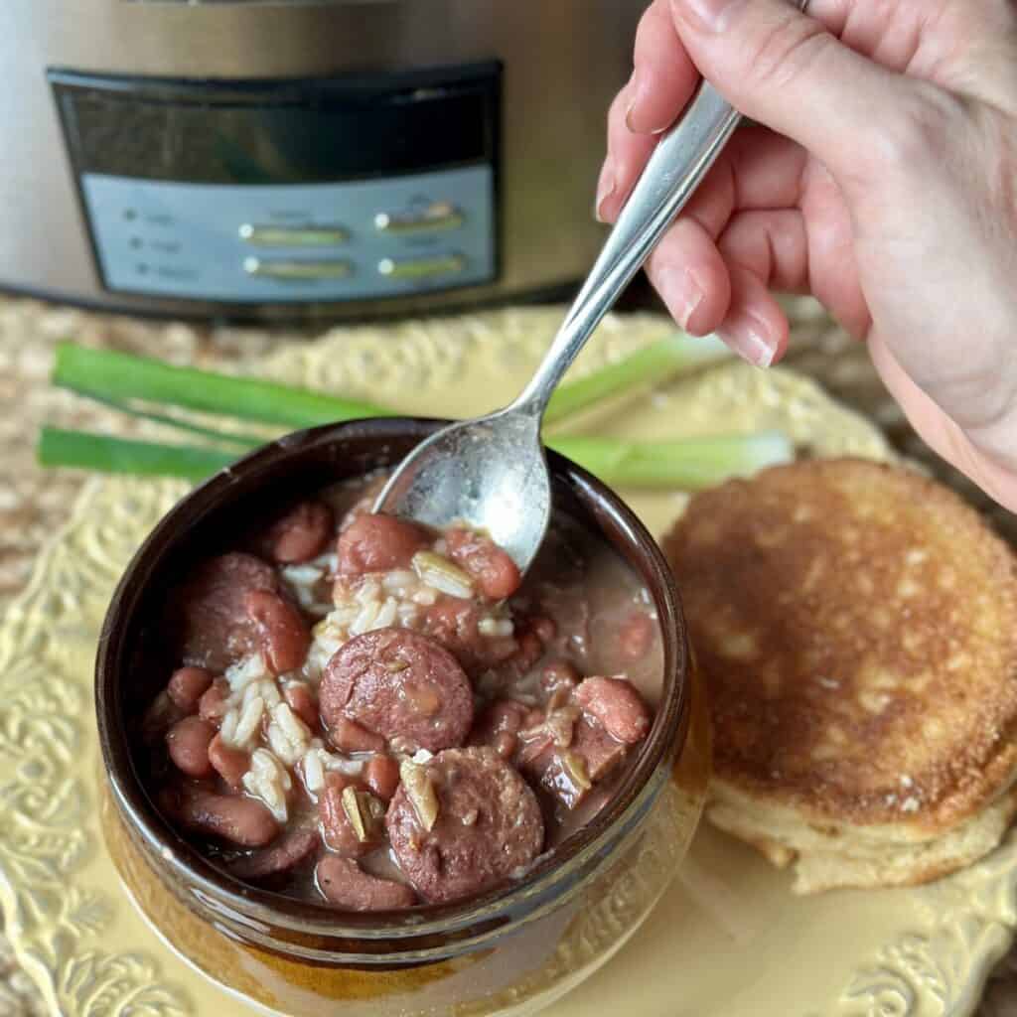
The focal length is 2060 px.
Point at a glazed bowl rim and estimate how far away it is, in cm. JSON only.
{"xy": [416, 918], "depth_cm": 38.9}
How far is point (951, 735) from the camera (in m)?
0.47
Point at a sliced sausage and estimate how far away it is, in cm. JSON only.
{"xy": [465, 824], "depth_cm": 40.6}
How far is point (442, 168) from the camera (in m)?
0.56
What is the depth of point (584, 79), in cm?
55.4
